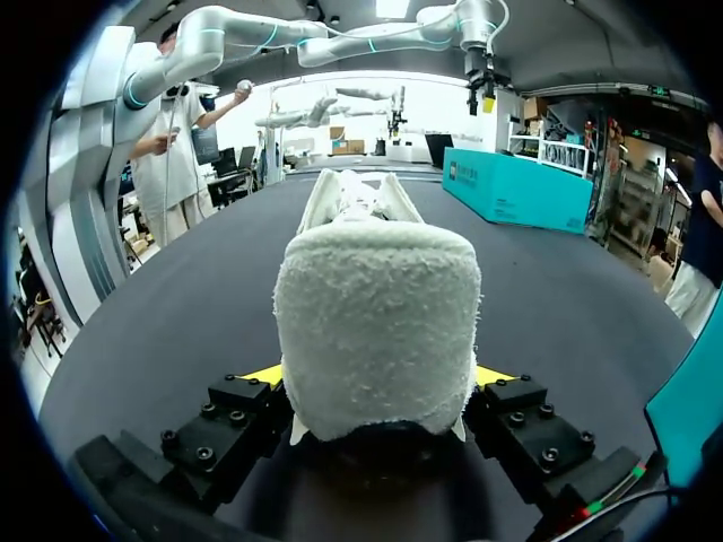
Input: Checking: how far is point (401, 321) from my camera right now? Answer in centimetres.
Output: Around 5.9cm
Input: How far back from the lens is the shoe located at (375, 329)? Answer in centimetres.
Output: Around 5.8cm
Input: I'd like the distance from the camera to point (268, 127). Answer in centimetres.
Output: Around 152.7cm
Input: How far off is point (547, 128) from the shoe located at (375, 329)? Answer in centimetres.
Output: Around 425.5cm
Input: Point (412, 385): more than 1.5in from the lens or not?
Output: Yes
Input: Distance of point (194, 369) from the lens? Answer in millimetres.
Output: Around 130mm
